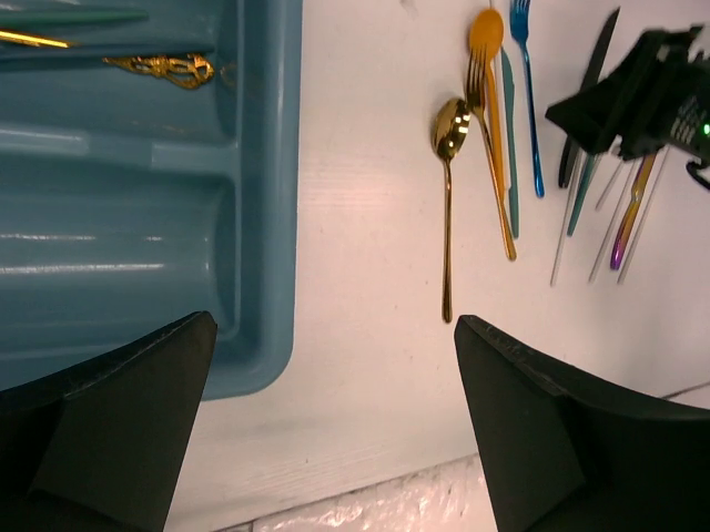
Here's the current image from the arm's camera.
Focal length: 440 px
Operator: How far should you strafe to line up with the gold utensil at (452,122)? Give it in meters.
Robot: 0.092 meters to the right.
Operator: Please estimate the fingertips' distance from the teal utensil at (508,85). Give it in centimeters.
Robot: Around 37.7 centimeters.
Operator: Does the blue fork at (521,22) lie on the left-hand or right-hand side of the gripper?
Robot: Right.
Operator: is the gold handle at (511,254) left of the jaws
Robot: No.
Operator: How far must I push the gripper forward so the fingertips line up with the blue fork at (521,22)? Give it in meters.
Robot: Around 0.377 meters.
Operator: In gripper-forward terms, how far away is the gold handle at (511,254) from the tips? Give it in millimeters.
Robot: Around 223 millimeters.
